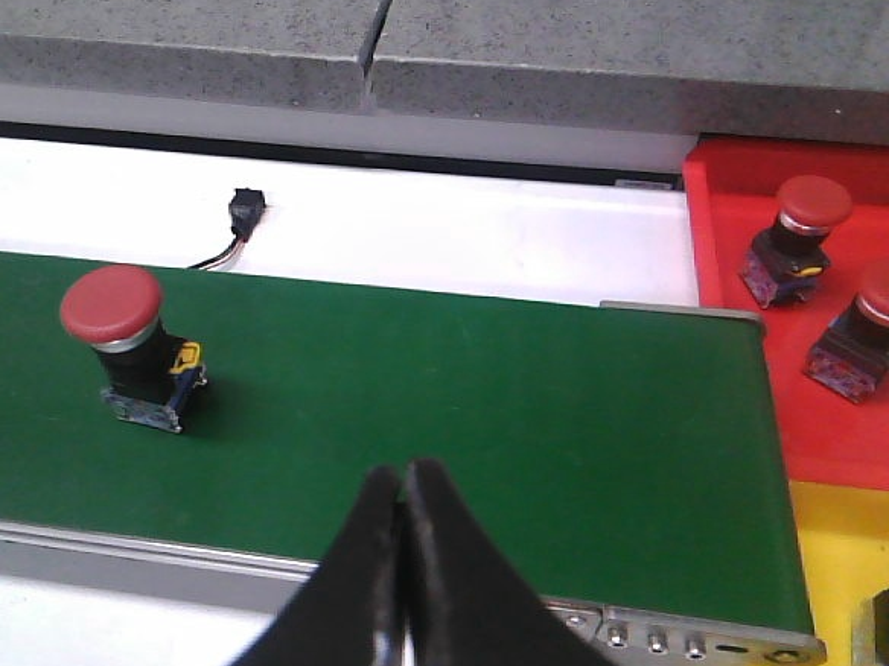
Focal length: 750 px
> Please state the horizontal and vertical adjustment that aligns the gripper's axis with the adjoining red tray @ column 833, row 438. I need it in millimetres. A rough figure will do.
right 222; down 126
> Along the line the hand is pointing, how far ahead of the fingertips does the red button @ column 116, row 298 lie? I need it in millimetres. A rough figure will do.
177
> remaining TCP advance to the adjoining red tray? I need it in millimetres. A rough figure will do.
251
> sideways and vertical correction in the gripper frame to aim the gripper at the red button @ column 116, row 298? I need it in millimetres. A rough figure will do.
left 113; down 24
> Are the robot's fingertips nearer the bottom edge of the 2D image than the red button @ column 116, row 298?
yes
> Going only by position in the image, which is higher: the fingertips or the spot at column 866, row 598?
the fingertips
